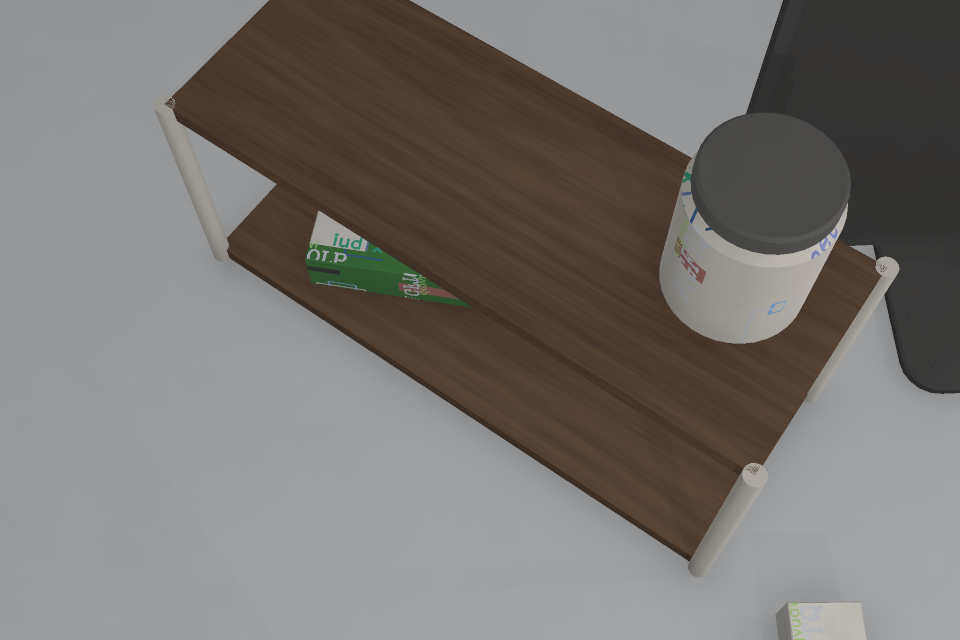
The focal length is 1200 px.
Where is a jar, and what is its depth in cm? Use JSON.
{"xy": [753, 226], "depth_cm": 58.1}
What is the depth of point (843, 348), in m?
0.786
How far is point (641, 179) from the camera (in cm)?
72.9
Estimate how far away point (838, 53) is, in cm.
64.1
